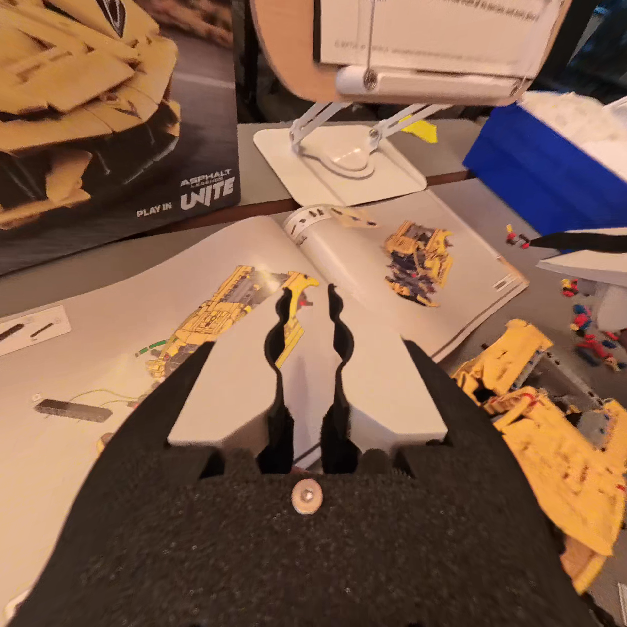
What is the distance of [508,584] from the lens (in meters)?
0.040

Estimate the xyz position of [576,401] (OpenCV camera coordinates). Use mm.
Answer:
(221, 74, 221)

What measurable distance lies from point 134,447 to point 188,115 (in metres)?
0.228

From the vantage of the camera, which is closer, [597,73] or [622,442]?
[622,442]

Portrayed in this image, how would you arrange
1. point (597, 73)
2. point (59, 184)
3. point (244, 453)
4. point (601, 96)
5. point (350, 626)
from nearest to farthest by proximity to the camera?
point (350, 626), point (244, 453), point (59, 184), point (601, 96), point (597, 73)

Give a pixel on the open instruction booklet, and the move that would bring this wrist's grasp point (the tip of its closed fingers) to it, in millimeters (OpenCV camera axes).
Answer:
[203,271], offset (-90, -20, 63)

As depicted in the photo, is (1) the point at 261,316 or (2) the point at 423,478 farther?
(1) the point at 261,316

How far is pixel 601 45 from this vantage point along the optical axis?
3.628m

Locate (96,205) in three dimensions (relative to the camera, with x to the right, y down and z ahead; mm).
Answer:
(-164, -82, 199)

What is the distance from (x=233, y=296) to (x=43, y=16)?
0.548 feet

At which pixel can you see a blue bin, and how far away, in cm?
(542, 176), 37.6 cm

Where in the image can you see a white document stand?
(339,163)

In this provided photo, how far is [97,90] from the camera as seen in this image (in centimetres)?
15.6

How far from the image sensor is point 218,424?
66 millimetres

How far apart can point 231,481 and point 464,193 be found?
0.497 metres

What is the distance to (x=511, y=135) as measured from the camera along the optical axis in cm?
38.8

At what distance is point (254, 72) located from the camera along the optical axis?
1.495 metres

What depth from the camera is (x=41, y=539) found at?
0.441ft

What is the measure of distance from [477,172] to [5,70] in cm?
55.1

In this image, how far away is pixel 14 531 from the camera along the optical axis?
13.4cm
